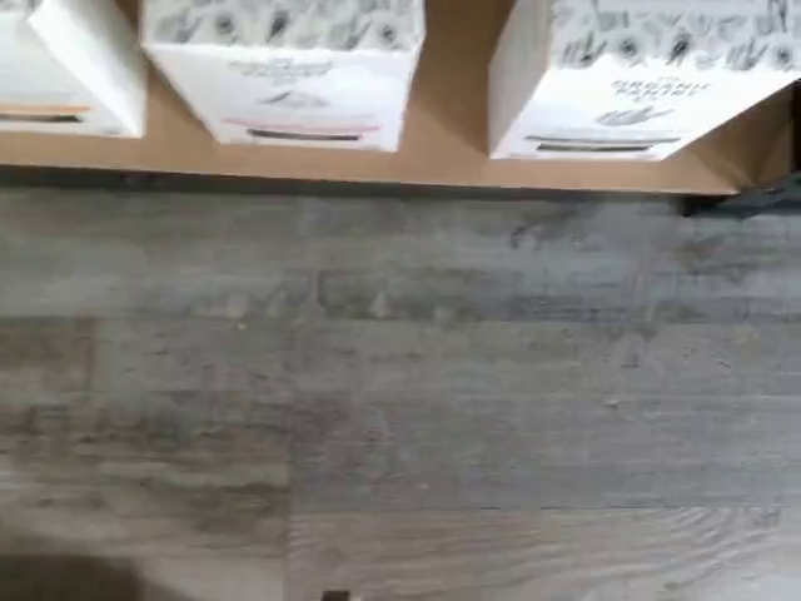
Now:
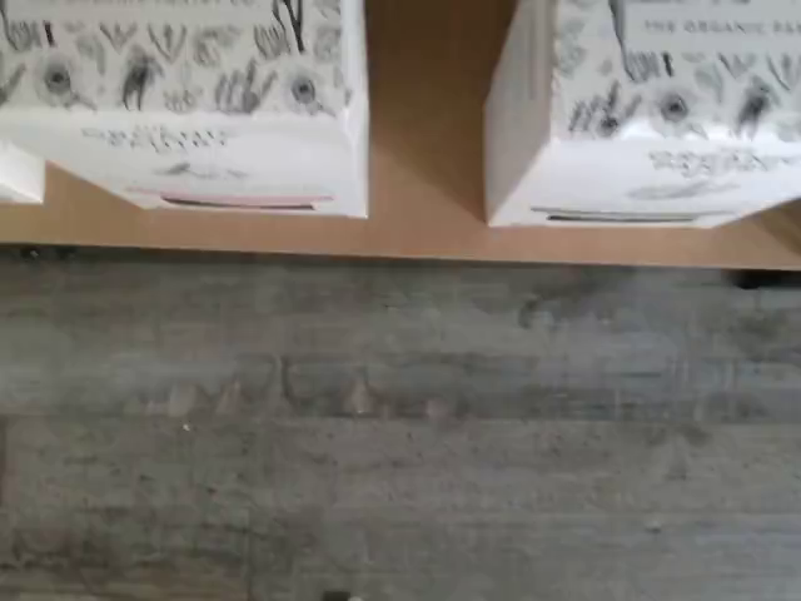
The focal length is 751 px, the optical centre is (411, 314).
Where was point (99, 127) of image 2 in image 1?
[242, 60]
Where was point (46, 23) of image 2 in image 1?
out of view
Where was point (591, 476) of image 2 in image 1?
[564, 365]
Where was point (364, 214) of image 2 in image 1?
[394, 148]
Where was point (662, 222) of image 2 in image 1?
[621, 153]
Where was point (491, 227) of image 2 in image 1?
[492, 159]
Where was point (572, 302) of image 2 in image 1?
[550, 228]
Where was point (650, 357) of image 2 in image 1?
[611, 271]
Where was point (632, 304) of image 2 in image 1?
[597, 230]
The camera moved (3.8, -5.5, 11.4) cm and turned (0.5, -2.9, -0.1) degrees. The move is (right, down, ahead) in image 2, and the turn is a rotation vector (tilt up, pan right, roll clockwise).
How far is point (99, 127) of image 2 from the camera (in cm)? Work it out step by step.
Same point in image 1: (242, 60)
Lens distortion: small
With the camera's turn undone = (242, 60) rotated by (-0.5, 2.9, 0.1) degrees = (282, 70)
Disparity in x = 282 - 99 = 183 px
Pixels from centre = 282 - 411 = -129 px
Depth = (focal length × move right - pixels from centre × move ahead) / disparity = (751 × 3.8 - (-129) × 11.4) / 183 = (2853.8 - (-1470.6)) / 183 = 4324.4 / 183 = 23.6 cm
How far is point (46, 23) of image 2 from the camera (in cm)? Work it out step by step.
Same point in image 1: out of view, so can't triangulate
Depth ≈ 21.8 cm
